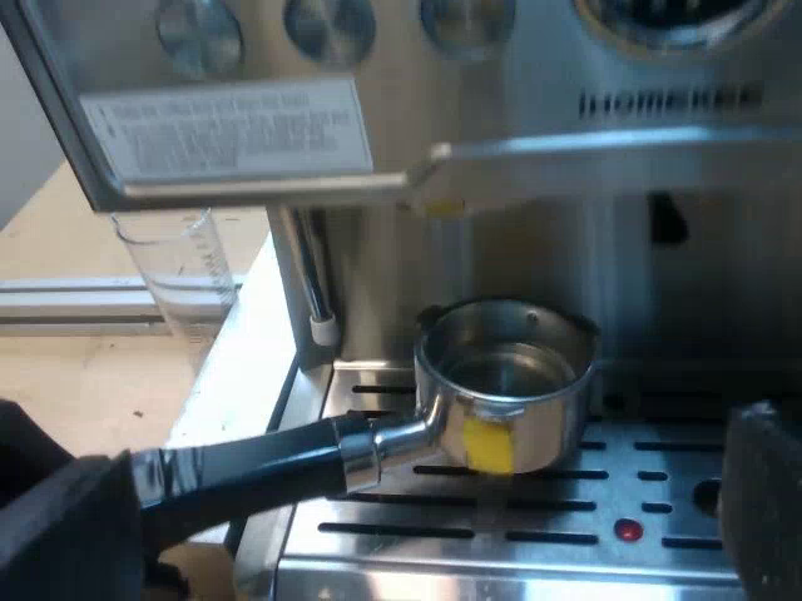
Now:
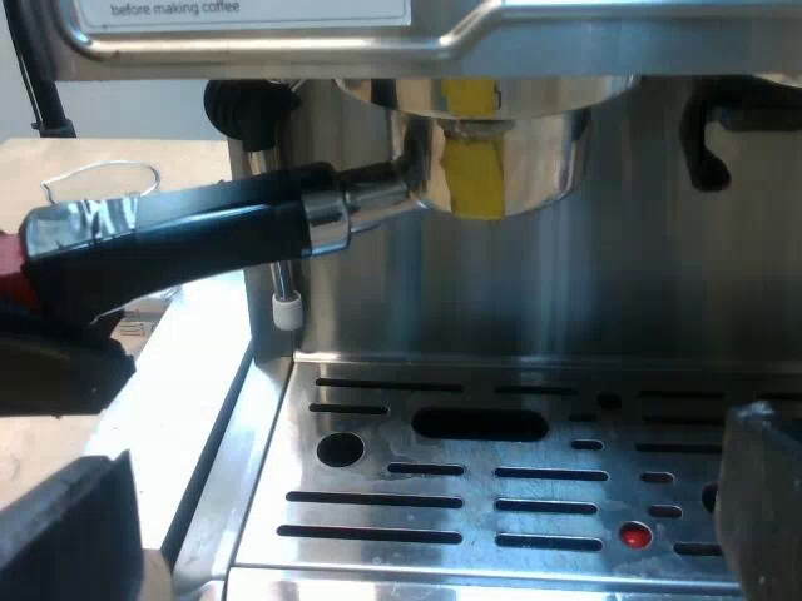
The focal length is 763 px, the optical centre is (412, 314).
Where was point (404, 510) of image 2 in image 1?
[425, 508]
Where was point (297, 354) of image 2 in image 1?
[337, 363]
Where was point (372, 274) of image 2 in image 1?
[396, 294]
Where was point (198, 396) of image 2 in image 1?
[253, 402]
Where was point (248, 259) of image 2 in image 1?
moved
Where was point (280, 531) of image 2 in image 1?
[320, 528]
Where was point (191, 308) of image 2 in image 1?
[245, 318]
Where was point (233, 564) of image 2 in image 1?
[282, 556]
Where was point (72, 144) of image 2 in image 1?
hidden
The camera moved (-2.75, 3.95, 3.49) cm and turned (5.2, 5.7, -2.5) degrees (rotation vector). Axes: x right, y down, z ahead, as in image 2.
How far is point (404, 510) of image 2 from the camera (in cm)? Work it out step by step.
In image 1: (425, 508)
Lens distortion: small
Without the rotation = (425, 508) rotated by (-5.2, -5.7, 2.5) degrees = (338, 583)
Shift in y = 583 - 510 = 73 px
Pixels from centre = 583 - 314 = 269 px
Depth = (focal length * move down - pixels from centre * move ahead) / shift = (763 * 3.95 - 269 * 3.49) / 73 = (3013.85 - 938.81) / 73 = 2075.04 / 73 = 28.4 cm
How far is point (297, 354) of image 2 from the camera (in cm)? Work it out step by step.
In image 1: (337, 363)
Lens distortion: small
Without the rotation = (337, 363) rotated by (-5.2, -5.7, 2.5) degrees = (255, 429)
Shift in y = 429 - 354 = 75 px
Pixels from centre = 429 - 314 = 115 px
Depth = (focal length * move down - pixels from centre * move ahead) / shift = (763 * 3.95 - 115 * 3.49) / 75 = (3013.85 - 401.35) / 75 = 2612.5 / 75 = 34.8 cm
